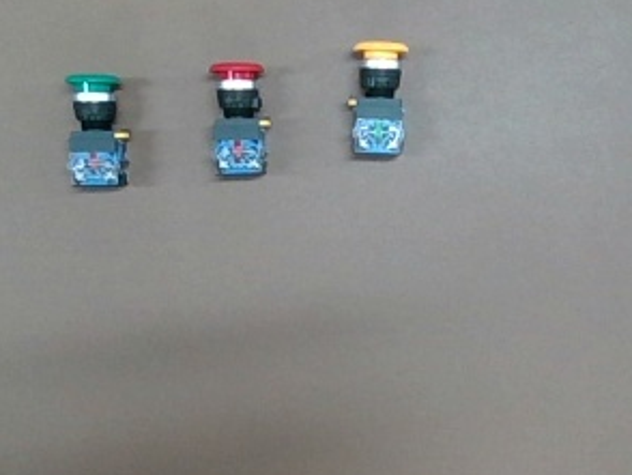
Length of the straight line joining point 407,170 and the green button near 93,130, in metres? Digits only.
0.226
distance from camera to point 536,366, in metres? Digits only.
0.623
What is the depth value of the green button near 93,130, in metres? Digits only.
0.614
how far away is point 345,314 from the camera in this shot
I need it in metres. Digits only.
0.631
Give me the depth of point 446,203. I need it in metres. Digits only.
0.622
